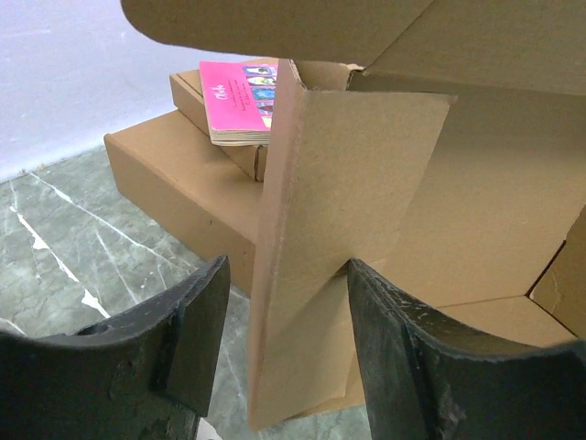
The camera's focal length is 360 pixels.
The surface at [326, 185] sits deeper in the scene than the surface at [354, 39], by 1.3 inches.
Of the paper box at pixel [476, 183] and the surface at [560, 280], the one sitting further away is the surface at [560, 280].
Seen from the camera, the surface at [52, 100] lies at a depth of 13.5 inches.
Seen from the camera, the surface at [480, 112] lies at a depth of 6.4 inches.
